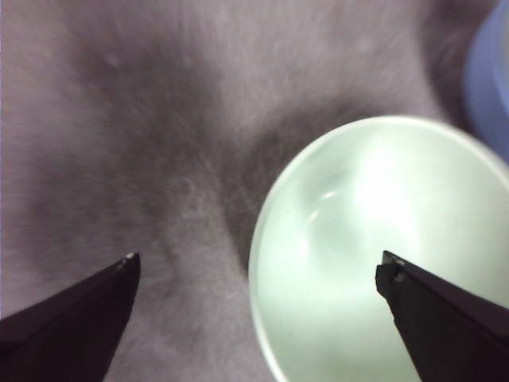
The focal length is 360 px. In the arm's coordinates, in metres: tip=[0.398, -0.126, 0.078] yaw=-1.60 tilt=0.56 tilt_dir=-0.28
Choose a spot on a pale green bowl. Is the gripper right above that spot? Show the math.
Pale green bowl: pixel (407, 186)
Where the gripper would land: (257, 264)
Offset right in the picture ~ 0.087 m
Offset up in the picture ~ 0.041 m
Picture right, in the arm's axes = (cos(yaw), sin(yaw)) = (cos(-1.60), sin(-1.60)) = (-0.029, -1.000)
Picture up, in the arm's axes = (-sin(yaw), cos(yaw)) = (1.000, -0.029)
Move = offset right * picture right + offset up * picture up = 0.087 * (-0.029, -1.000) + 0.041 * (1.000, -0.029) = (0.038, -0.088) m
Goal = tip + move = (0.398, -0.126) + (0.038, -0.088) = (0.436, -0.214) m
Length of the move = sqrt(0.038**2 + (-0.088)**2) = 0.096 m
Lined up (within 0.02 m)? 0.096 >= 0.02, so no
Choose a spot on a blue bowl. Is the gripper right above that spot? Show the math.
Blue bowl: pixel (487, 73)
Where the gripper would land: (257, 264)
Offset right in the picture ~ 0.127 m
Offset up in the picture ~ 0.100 m
Picture right, in the arm's axes = (cos(yaw), sin(yaw)) = (cos(-1.60), sin(-1.60)) = (-0.029, -1.000)
Picture up, in the arm's axes = (-sin(yaw), cos(yaw)) = (1.000, -0.029)
Move = offset right * picture right + offset up * picture up = 0.127 * (-0.029, -1.000) + 0.100 * (1.000, -0.029) = (0.096, -0.130) m
Goal = tip + move = (0.398, -0.126) + (0.096, -0.130) = (0.494, -0.256) m
Length of the move = sqrt(0.096**2 + (-0.130)**2) = 0.162 m
Lined up (within 0.02 m)? 0.162 >= 0.02, so no
